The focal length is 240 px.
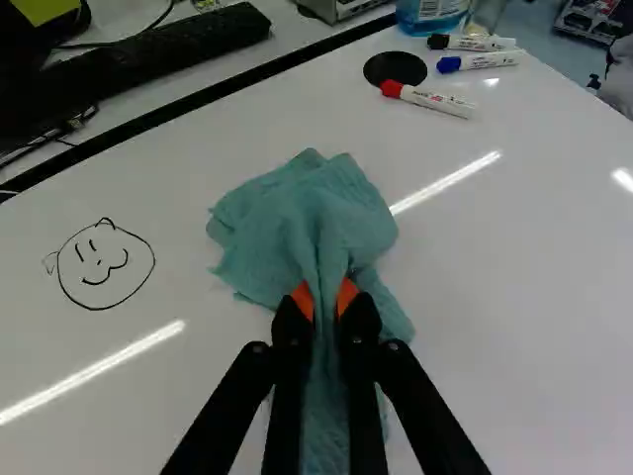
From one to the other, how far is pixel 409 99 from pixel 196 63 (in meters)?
0.34

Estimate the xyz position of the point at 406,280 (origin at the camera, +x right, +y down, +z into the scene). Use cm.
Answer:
(7.4, 3.2, 21.7)

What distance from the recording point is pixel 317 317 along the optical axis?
144 mm

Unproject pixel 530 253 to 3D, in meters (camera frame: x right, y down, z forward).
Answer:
(0.193, 0.007, 0.219)

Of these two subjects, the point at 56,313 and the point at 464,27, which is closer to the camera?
the point at 56,313

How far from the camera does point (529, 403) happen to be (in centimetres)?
17.4

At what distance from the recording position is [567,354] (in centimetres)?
18.5

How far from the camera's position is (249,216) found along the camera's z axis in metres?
0.22

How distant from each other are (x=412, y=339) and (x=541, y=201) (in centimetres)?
20.0

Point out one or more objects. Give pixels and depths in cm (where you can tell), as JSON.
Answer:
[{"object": "white table", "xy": [534, 297], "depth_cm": 20.4}, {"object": "green towel", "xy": [297, 214]}]

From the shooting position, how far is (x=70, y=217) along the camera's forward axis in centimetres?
26.9

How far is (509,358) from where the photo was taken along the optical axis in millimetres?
187

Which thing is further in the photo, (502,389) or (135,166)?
(135,166)

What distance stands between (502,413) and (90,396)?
33.4 cm

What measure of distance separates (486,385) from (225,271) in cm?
23.7

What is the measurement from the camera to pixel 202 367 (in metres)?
0.20

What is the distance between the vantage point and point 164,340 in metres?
0.21
